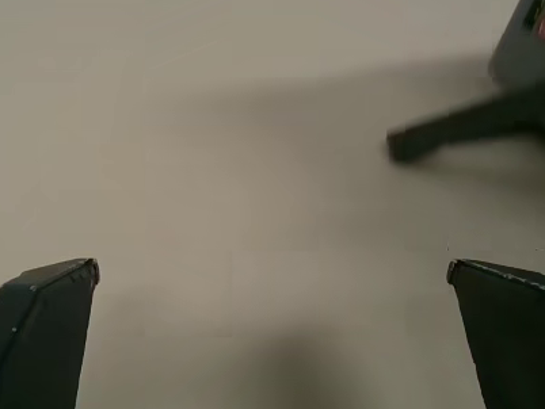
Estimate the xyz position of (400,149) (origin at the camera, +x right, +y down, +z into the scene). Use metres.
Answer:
(0.041, -0.018, 0.178)

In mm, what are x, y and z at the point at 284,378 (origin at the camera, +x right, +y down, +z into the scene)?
(2, 39, 116)

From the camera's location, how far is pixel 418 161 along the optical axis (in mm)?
192

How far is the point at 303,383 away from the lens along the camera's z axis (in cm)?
11.5

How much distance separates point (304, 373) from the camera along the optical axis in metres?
0.117

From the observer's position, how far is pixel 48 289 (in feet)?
0.242

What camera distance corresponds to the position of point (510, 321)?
0.084m

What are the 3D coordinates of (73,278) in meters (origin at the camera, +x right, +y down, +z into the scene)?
(-0.033, 0.012, 0.085)

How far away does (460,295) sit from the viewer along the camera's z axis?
0.101 metres

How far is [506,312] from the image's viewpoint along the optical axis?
8.6cm

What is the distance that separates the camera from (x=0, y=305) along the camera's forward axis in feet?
0.223

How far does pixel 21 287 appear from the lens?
7.2 centimetres
